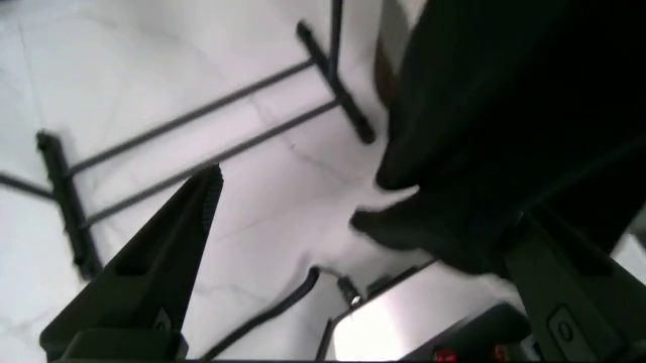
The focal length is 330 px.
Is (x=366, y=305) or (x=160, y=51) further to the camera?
(x=160, y=51)

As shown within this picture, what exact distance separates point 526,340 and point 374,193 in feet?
1.315

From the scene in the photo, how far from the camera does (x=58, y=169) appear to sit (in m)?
0.766

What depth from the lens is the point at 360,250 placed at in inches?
29.26

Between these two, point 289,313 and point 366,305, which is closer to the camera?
point 366,305

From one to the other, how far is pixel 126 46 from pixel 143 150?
12.74 inches

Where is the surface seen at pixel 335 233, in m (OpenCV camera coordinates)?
(0.037, 0.116, 0.753)

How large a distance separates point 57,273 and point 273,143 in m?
0.561

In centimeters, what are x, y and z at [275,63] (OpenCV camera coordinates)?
(-12.0, -32.6, 88.6)

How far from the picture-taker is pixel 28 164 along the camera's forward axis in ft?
2.596

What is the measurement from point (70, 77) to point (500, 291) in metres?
1.101

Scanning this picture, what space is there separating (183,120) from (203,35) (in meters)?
0.267

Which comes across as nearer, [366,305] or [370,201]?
[366,305]

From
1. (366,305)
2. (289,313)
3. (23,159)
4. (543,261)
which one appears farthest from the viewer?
(23,159)

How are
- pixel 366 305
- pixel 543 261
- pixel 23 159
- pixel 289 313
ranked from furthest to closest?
1. pixel 23 159
2. pixel 289 313
3. pixel 366 305
4. pixel 543 261

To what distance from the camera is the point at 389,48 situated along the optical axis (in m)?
0.684

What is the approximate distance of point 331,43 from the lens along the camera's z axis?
0.716 m

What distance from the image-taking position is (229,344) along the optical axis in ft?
2.233

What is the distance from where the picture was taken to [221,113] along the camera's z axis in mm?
838

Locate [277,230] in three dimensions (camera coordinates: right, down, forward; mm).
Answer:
(-97, 109, 754)

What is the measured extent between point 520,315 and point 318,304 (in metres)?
0.381

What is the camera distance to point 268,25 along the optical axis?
0.923 metres

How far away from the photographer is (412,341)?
46.8 cm
